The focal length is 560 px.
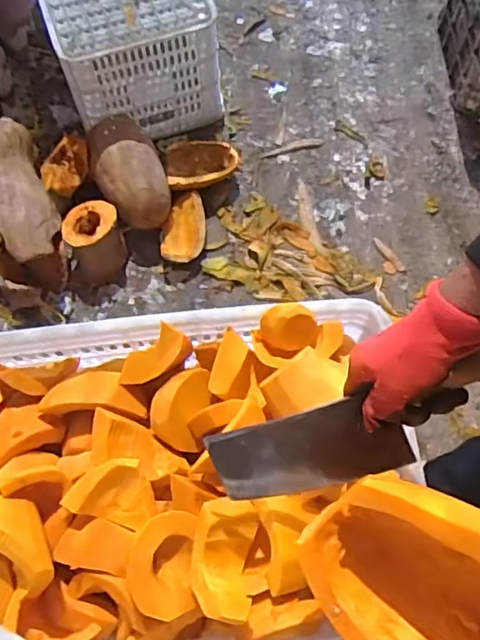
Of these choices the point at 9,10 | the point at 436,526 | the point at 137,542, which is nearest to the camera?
the point at 436,526

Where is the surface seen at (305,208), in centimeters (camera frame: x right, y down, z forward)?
(15.2, -25.8, 131.0)

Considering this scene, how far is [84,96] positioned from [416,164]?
2.513 feet

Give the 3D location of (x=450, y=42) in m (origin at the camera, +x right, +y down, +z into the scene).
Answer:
(0.527, -0.696, 1.430)

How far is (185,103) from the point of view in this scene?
1.296 meters

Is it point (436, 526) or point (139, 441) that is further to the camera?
point (139, 441)

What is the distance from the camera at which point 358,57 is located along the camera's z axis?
4.791 ft

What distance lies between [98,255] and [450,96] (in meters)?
0.942

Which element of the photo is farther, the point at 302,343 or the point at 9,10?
the point at 9,10

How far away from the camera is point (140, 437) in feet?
1.988

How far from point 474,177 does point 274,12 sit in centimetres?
67.6

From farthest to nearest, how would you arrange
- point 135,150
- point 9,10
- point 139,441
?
point 9,10
point 135,150
point 139,441

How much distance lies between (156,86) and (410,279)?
0.688 meters

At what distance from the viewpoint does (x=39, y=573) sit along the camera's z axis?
20.02 inches

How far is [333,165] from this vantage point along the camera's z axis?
53.32 inches

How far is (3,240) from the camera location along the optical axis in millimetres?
1084

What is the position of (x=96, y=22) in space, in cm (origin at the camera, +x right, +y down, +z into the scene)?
(-28.0, -57.9, 111.7)

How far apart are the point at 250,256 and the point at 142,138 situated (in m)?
0.336

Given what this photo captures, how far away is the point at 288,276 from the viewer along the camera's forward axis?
1.237 metres

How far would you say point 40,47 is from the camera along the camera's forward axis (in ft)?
4.550

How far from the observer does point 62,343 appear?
2.052 feet

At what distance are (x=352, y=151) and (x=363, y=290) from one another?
0.364m
